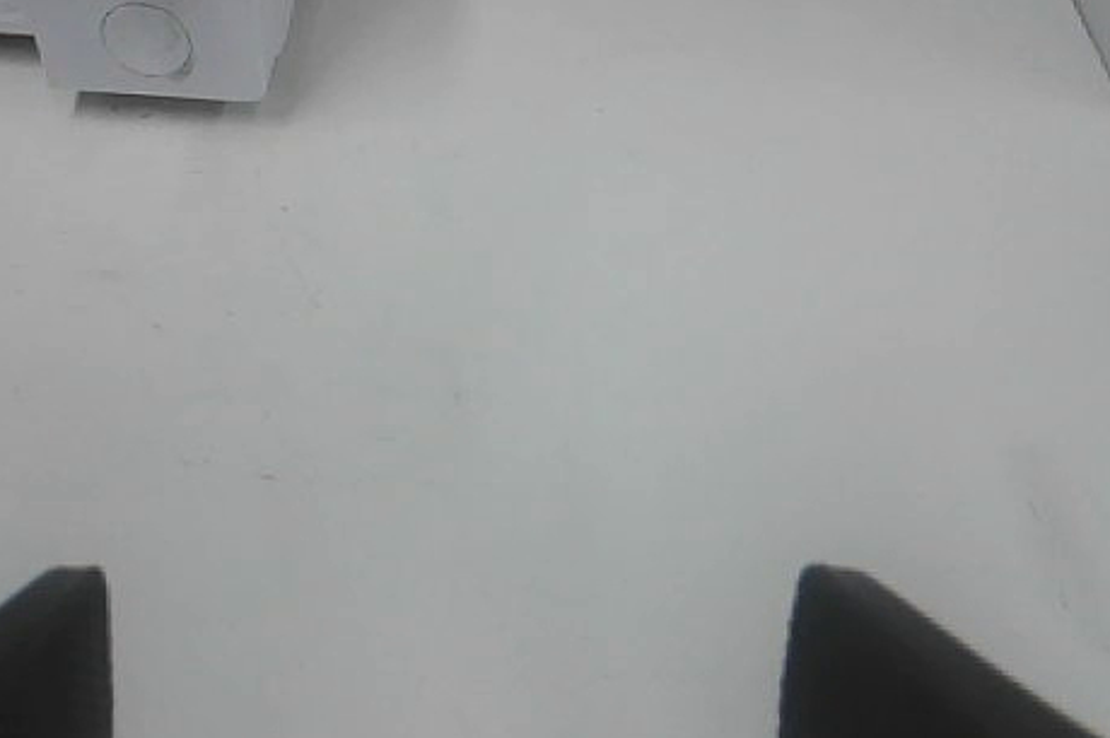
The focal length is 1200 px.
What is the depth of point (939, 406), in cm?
44.8
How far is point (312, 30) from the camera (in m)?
0.58
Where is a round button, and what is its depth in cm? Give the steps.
Pixel: (145, 37)
Endpoints: (102, 39), (189, 39)
Span in pixels = 189 - 102 = 87 px
True span ≈ 3.6 cm
Depth = focal length · true span / span in pixels = 1200 · 3.6 / 87 = 49.7 cm
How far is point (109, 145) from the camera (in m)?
0.52
